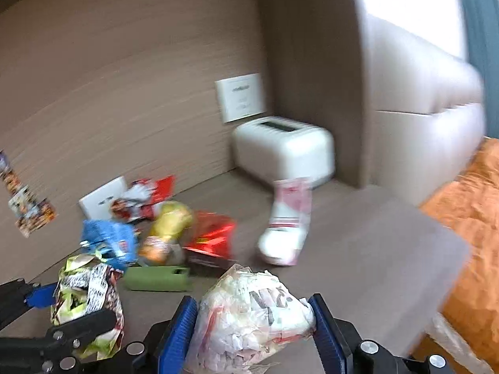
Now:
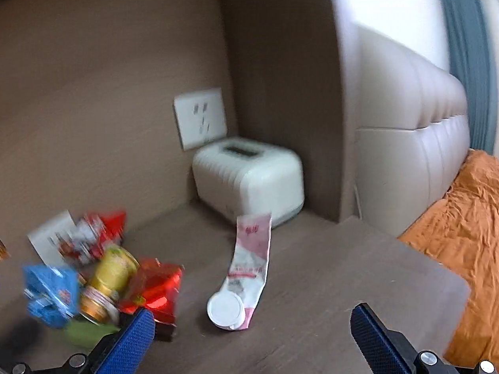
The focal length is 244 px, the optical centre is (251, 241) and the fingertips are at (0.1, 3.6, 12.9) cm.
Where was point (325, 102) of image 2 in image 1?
[350, 88]
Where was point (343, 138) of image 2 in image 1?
[363, 119]
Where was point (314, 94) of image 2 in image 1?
[340, 81]
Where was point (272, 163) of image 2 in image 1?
[305, 137]
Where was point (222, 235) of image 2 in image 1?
[262, 196]
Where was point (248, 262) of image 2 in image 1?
[289, 215]
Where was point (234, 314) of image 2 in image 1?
[283, 254]
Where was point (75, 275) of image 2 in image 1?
[132, 228]
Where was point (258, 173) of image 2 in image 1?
[293, 145]
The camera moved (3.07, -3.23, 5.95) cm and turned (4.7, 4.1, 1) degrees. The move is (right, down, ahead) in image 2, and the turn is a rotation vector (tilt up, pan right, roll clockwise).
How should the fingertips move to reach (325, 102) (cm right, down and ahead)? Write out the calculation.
In image 1: (350, 88)
Lens distortion: too large to triangulate
Estimated depth ≈ 24.8 cm
Right of the camera ≈ 8.8 cm
Down from the camera ≈ -16.8 cm
Offset = (right, down, depth) − fingertips = (8.8, -16.8, 24.8) − (0.1, 3.6, 12.9) = (8.7, -20.4, 11.9) cm
Would the fingertips close on that exact spot? no
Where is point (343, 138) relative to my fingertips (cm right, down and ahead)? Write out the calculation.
In image 1: (363, 119)
Lens distortion: too large to triangulate
Estimated depth ≈ 25.7 cm
Right of the camera ≈ 10.9 cm
Down from the camera ≈ -12.4 cm
Offset = (right, down, depth) − fingertips = (10.9, -12.4, 25.7) − (0.1, 3.6, 12.9) = (10.8, -16.0, 12.8) cm
Would the fingertips close on that exact spot? no
